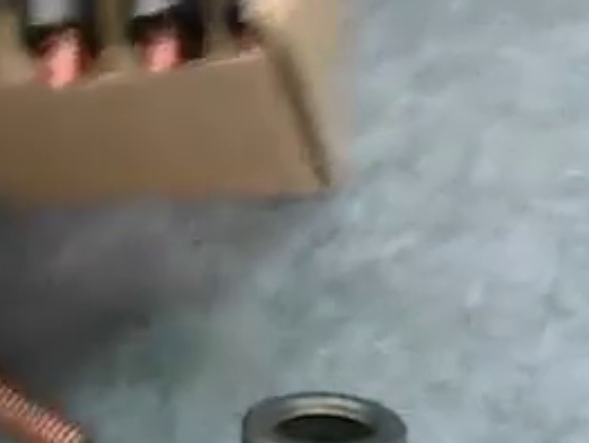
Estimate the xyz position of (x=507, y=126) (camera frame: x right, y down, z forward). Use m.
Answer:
(0.046, -0.021, 0.217)

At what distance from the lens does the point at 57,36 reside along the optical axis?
219 millimetres

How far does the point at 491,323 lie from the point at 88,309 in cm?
8.5

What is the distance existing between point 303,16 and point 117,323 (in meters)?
0.086

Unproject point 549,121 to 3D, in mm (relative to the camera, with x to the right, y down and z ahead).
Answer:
(55, -22, 215)

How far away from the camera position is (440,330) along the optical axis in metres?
0.204

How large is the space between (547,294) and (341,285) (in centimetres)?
4.3

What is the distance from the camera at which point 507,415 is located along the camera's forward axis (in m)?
0.195

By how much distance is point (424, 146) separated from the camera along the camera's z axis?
0.718 ft

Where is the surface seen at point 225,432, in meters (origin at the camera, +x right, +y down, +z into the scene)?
(-0.014, 0.043, 0.206)

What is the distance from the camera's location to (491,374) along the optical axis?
199 mm

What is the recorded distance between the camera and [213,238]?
0.221 metres

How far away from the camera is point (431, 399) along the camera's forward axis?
200 millimetres

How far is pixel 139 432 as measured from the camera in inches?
8.27

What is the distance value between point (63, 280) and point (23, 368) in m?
0.020

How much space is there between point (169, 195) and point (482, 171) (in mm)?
67

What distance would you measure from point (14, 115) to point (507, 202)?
0.319ft

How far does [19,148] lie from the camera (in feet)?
0.630
